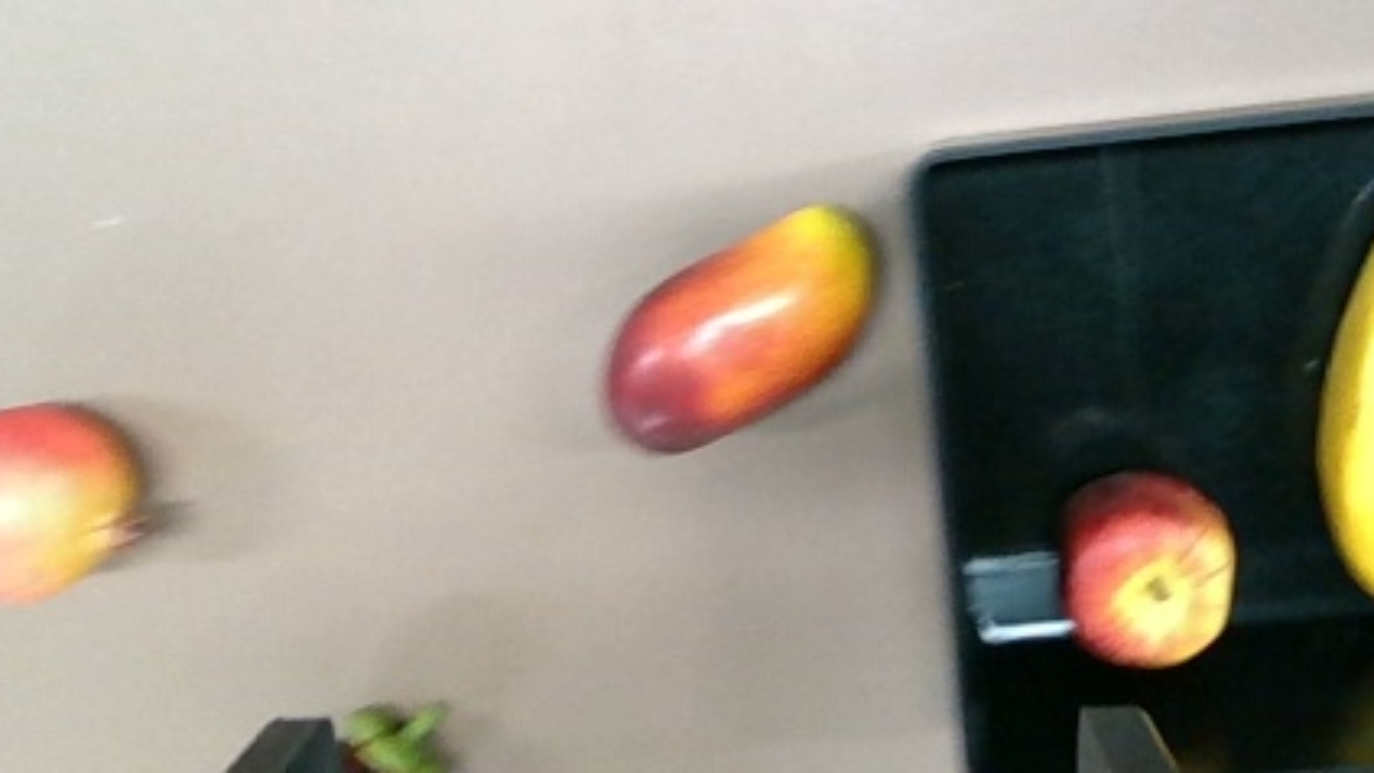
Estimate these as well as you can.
Distance of the apple @ (1145,537) from the lens?
around 18.7 inches
How broad is the apple @ (1145,537)?
around 2.5 inches
